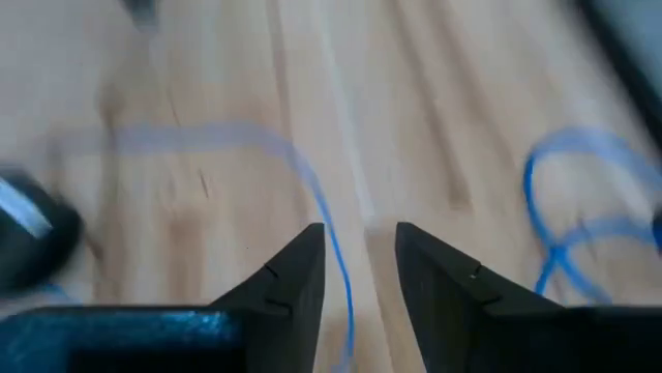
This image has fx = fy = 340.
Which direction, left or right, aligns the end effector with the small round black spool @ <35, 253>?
Left.

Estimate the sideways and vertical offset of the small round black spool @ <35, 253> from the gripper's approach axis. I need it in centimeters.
Left by 17.9 cm, down by 4.7 cm.

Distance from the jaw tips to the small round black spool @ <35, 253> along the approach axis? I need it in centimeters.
6.7 cm.

